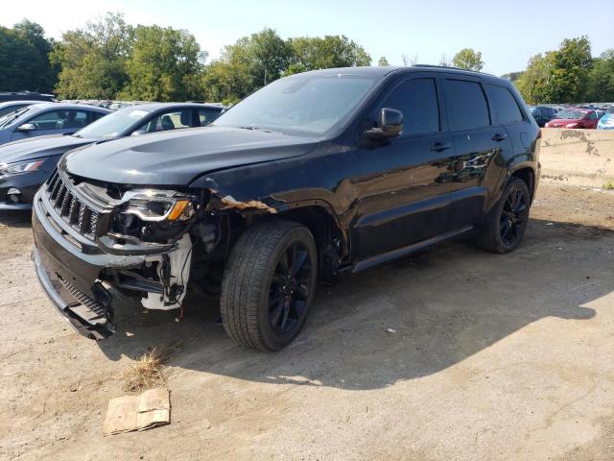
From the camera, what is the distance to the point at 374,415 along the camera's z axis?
267cm

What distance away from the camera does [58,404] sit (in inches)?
107

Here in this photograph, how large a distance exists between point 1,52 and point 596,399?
271ft

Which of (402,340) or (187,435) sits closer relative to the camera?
(187,435)

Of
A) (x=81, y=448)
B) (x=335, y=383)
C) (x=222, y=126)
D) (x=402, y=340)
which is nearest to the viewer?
(x=81, y=448)

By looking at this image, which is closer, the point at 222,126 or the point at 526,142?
the point at 222,126

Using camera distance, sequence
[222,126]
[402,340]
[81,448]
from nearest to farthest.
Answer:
[81,448] < [402,340] < [222,126]

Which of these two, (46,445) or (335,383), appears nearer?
(46,445)

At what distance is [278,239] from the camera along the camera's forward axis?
3.04 meters

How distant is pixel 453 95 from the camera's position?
4590mm

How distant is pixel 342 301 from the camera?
4164mm

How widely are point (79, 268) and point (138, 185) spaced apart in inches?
24.2

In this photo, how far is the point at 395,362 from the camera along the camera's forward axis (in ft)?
10.5

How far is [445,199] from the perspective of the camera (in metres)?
4.39

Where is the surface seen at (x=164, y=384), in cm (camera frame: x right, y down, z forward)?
(-82, 89, 291)

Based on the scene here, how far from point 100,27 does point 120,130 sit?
75.0m

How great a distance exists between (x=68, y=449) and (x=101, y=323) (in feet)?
2.42

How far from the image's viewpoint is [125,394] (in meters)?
2.82

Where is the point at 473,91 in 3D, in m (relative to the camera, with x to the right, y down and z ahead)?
(1.63, -1.36, 4.93)

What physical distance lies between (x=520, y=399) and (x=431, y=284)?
1.83m

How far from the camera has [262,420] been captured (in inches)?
103

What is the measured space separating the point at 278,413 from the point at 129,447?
0.75 metres

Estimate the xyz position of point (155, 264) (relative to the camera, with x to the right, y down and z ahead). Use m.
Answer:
(-0.84, 0.19, 2.81)
